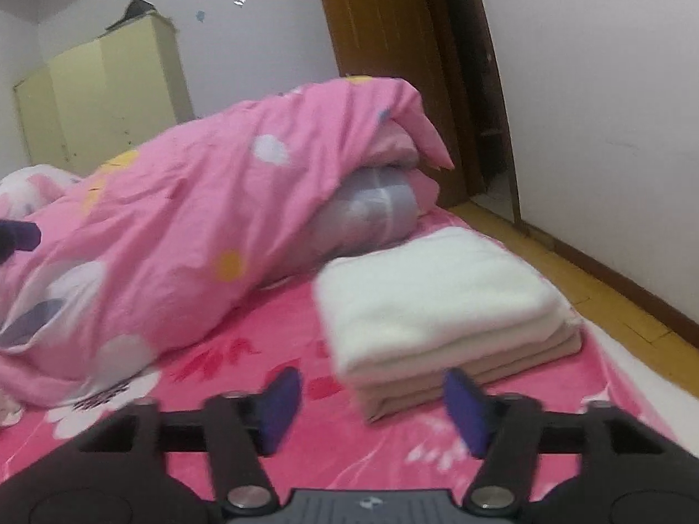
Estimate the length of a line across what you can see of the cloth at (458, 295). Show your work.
Real size ≈ 21.7 cm
Opposite edges: (326, 332), (537, 273)
Size in the image = sqrt((537 - 326)^2 + (332 - 273)^2) = 219 px
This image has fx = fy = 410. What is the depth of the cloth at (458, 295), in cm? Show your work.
Depth = focal length * real size / size in the image = 410 * 21.7 / 219 = 40.6 cm
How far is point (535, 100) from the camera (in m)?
1.54
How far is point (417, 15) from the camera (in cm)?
225.1
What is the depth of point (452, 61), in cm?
241.3
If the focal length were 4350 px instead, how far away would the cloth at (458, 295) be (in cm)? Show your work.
Depth = focal length * real size / size in the image = 4350 * 21.7 / 219 = 431.0 cm
